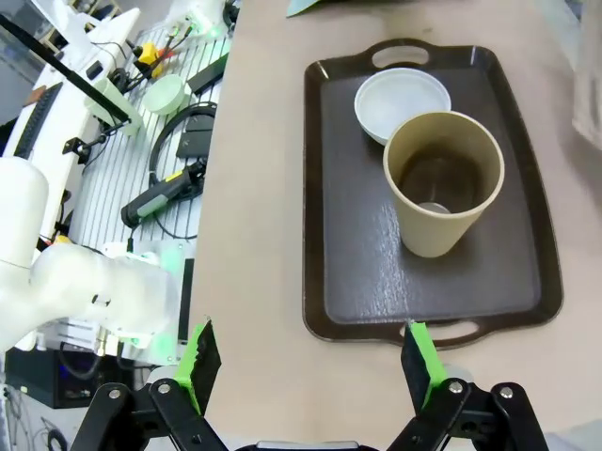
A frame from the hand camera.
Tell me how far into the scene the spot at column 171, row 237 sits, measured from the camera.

Roughly 25.5 in.

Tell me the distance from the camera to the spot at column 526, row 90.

That's 15.1 in.

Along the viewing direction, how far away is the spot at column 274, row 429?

The depth is 13.7 in.

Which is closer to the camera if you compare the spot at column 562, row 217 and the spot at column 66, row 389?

That's the spot at column 562, row 217.

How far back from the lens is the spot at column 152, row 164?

It's roughly 28.2 in from the lens.

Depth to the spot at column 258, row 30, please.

22.2 in from the camera.

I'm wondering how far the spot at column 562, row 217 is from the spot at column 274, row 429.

16.6 in

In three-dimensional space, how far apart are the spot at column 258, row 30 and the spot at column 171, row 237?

The distance is about 17.3 in.

